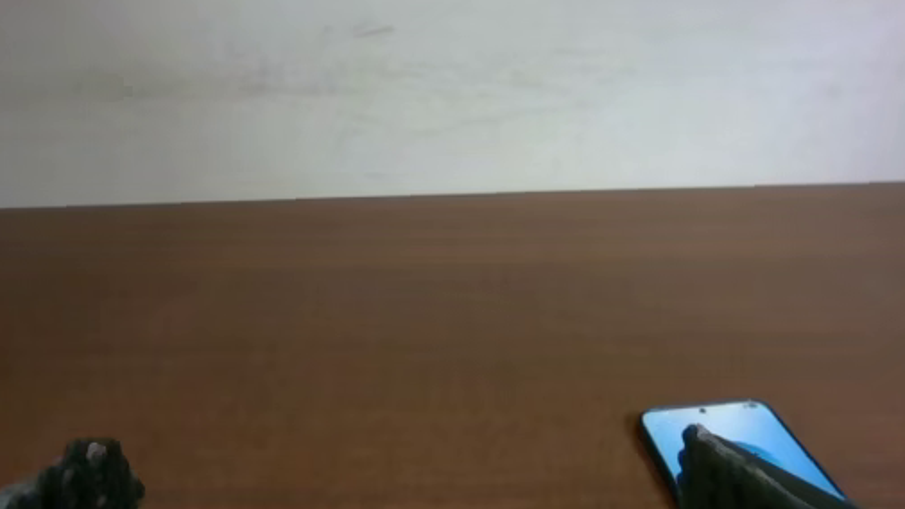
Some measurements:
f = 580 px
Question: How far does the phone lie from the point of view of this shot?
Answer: approximately 31.8 centimeters

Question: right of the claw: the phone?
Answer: yes

